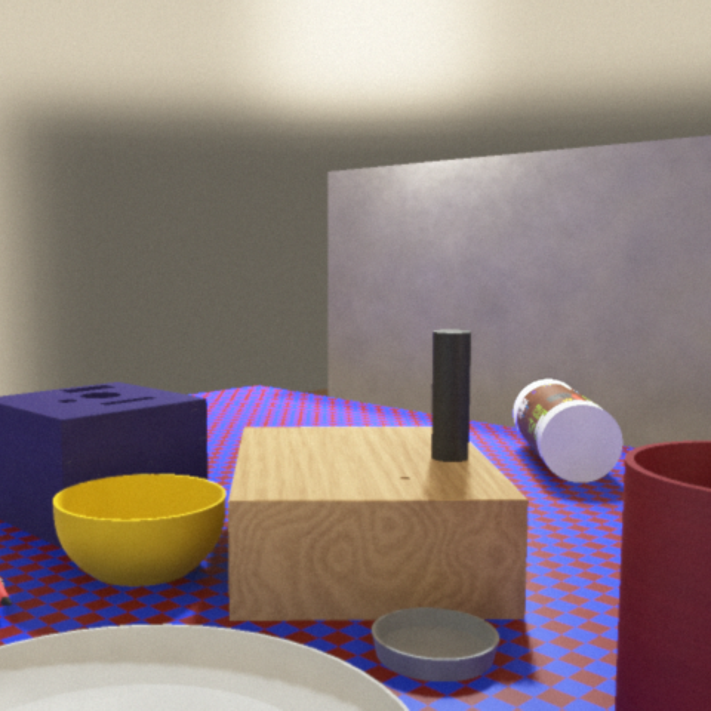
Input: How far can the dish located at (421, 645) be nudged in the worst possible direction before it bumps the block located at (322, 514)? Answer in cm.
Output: roughly 1.0 cm
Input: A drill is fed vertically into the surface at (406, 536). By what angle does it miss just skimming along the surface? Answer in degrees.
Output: roughly 0°
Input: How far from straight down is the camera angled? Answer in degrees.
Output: roughly 83°
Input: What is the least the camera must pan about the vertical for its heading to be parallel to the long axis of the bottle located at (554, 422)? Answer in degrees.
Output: roughly 0°
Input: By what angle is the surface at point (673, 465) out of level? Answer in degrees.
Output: roughly 90°
